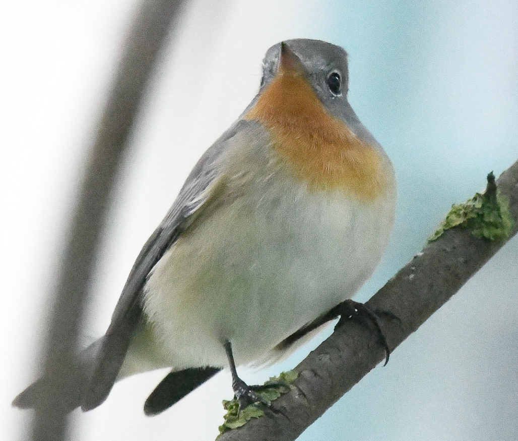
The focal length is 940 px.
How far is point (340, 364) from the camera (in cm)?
15.7
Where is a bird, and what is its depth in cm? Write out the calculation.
Location: (248, 241)
Edges: (88, 409), (347, 54)
Apparent span = √((347 − 88)² + (409 − 54)²) = 439 px
Physical span ≈ 8.0 cm
Depth = focal length × physical span ÷ apparent span = 940 × 8.0 ÷ 439 = 17.1 cm
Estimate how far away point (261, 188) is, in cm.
16.4
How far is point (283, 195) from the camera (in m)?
0.163
